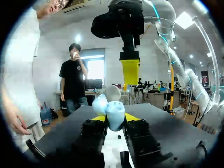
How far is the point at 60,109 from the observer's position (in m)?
2.135

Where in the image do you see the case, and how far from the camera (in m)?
(115, 111), 0.097 m

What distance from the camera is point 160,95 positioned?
1.432m

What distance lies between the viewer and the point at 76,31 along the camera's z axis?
154.7cm

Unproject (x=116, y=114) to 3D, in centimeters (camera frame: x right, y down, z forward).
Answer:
(0.2, 3.9, 9.5)

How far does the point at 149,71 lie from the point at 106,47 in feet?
6.544

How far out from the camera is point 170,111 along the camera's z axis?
30.59 inches

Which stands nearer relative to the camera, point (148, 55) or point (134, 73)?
point (134, 73)

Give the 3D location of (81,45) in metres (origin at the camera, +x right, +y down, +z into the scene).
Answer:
(-1.326, -1.564, 2.387)

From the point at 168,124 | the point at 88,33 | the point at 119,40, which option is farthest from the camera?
the point at 119,40

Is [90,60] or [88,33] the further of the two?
[90,60]

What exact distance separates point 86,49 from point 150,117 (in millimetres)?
3285

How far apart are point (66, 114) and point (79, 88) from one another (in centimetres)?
138.1

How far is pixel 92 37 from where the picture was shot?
2006 mm

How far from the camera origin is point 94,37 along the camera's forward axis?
201.9cm

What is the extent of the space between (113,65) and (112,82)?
650mm

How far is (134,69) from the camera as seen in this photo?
0.316 ft

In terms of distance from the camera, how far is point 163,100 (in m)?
1.436
